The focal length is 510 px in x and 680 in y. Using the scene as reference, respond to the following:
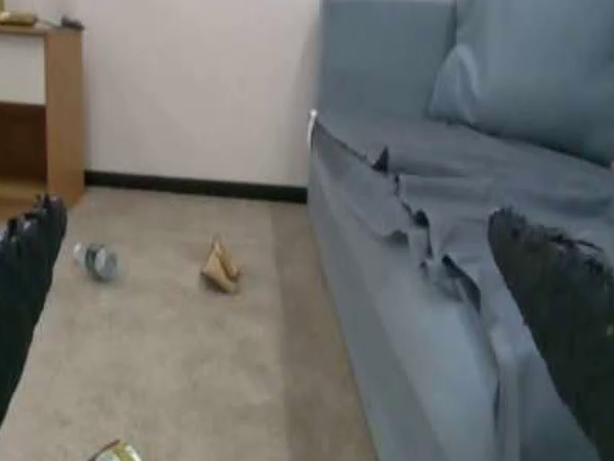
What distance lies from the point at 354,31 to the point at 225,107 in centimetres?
50.0

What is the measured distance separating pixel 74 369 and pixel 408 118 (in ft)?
3.892

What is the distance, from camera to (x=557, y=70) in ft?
4.185

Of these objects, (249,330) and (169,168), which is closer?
(249,330)

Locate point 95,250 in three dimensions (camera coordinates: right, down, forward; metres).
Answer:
(-0.519, 0.038, 1.182)

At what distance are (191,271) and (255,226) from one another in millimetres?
388

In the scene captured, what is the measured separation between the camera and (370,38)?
5.599ft

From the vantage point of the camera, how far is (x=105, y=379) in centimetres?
89.0

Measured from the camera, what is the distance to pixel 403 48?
1709 millimetres

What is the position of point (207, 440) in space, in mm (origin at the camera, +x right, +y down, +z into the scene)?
(-162, 255, 809)

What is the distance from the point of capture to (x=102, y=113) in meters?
1.783

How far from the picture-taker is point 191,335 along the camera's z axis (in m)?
1.068

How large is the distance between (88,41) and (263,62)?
2.102ft

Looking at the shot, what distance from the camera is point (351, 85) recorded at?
172.4 cm

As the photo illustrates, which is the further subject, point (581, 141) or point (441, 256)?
point (581, 141)

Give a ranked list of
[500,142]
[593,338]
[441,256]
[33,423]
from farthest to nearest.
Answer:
[500,142] > [33,423] > [441,256] > [593,338]

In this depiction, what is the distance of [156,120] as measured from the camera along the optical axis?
1.816 m

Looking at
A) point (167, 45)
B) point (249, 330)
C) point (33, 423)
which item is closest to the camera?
point (33, 423)

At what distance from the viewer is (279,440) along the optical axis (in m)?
0.841

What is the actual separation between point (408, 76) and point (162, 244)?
898 millimetres

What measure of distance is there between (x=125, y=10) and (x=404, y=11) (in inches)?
37.99

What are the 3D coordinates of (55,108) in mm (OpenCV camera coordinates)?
(-768, -280, 1449)

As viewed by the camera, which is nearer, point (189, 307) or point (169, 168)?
point (189, 307)
